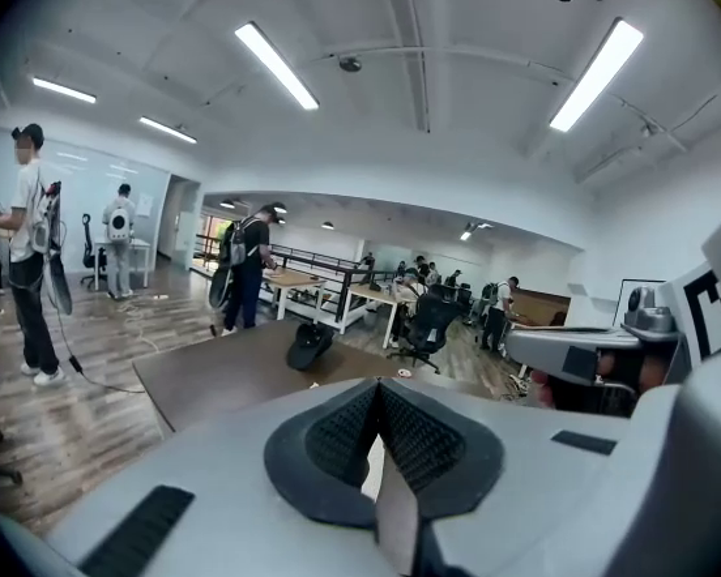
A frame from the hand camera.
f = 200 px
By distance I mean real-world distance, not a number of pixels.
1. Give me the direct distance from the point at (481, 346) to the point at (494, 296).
43.6 inches
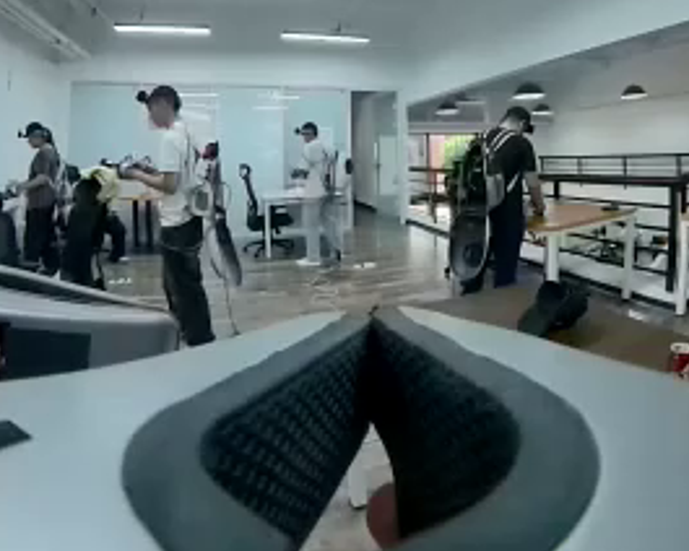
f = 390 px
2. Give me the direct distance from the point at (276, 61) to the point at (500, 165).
159.4 inches
